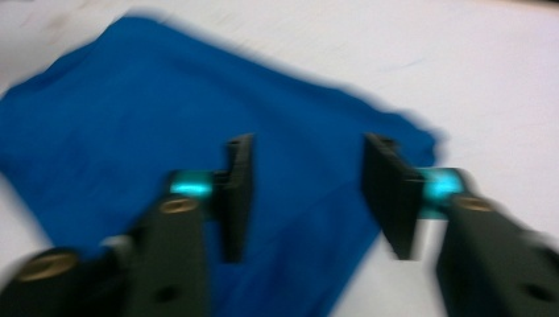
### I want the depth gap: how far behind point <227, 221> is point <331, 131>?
Approximately 12.6 cm

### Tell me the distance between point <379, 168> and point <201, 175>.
Approximately 5.8 cm

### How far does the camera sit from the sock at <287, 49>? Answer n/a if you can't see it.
n/a

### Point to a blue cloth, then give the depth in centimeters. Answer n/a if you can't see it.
<164, 132>, 22.6 cm

